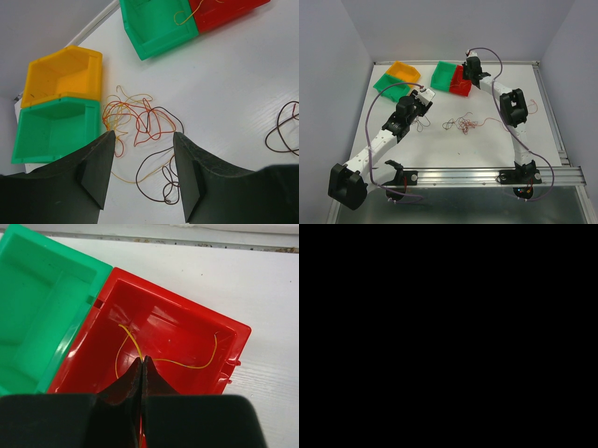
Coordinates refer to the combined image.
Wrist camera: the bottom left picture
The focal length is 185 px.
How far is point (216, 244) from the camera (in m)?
0.235
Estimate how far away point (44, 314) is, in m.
0.239
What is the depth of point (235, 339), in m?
0.141
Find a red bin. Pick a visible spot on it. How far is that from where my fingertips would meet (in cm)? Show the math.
Where the fingertips would meet: at (143, 361), depth: about 14.9 cm
Red bin: at (196, 305), depth: about 15.0 cm
Forward = object depth - fingertip depth = 15.0 - 14.9 = 0.1 cm
Right of the fingertips: about 4.3 cm
Down from the fingertips: about -4.5 cm
Total distance = sqrt(forward^2 + right^2 + down^2) = sqrt(0.1^2 + 4.3^2 + (-4.5)^2) = 6.2 cm
